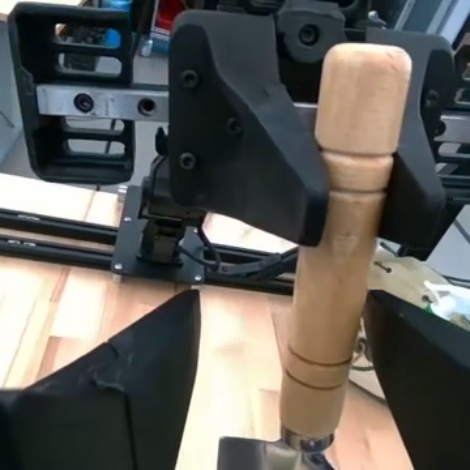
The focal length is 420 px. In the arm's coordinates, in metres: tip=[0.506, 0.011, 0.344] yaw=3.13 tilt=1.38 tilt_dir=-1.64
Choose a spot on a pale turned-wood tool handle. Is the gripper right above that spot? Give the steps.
Pale turned-wood tool handle: pixel (364, 85)
Where the gripper would land: (286, 312)
Offset right in the picture ≈ -0.005 m, after correcting for the viewing angle (in raw pixels, the point is right of the landing spot)
Offset up in the picture ≈ -0.004 m
Picture right, in the arm's axes = (cos(yaw), sin(yaw)) = (cos(3.13), sin(3.13)) = (-1.000, 0.012)
Picture up, in the arm's axes = (-sin(yaw), cos(yaw)) = (-0.012, -1.000)
Move = offset right * picture right + offset up * picture up = -0.005 * (-1.000, 0.012) + (-0.004) * (-0.012, -1.000) = (0.005, 0.004) m
Goal = tip + move = (0.506, 0.011) + (0.005, 0.004) = (0.511, 0.015) m
Length of the move = sqrt(0.005^2 + 0.004^2) = 0.006 m
Lined up (within 0.02 m)? 0.006 < 0.02, so yes
